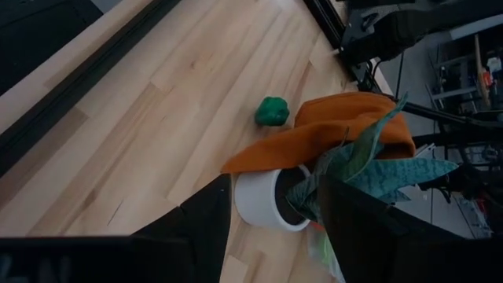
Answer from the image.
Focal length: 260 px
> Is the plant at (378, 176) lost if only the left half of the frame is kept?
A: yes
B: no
A
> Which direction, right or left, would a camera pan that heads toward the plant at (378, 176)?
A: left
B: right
B
